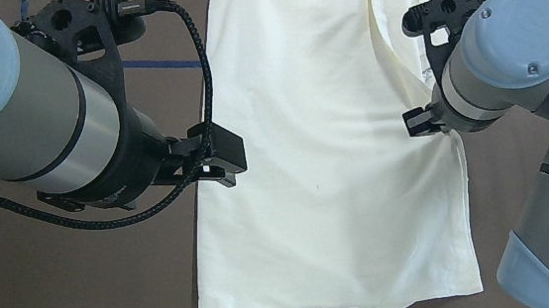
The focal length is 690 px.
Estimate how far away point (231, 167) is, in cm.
52.5
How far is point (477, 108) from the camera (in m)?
0.619
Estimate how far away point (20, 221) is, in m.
0.823
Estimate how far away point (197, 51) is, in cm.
90.0
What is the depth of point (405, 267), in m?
0.781
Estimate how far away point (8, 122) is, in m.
0.331
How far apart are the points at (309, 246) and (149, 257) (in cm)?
18.9
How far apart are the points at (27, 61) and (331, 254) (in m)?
0.502
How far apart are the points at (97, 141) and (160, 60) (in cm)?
51.4
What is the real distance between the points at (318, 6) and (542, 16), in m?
0.439
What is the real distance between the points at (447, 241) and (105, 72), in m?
0.481
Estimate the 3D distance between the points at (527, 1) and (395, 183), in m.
0.351
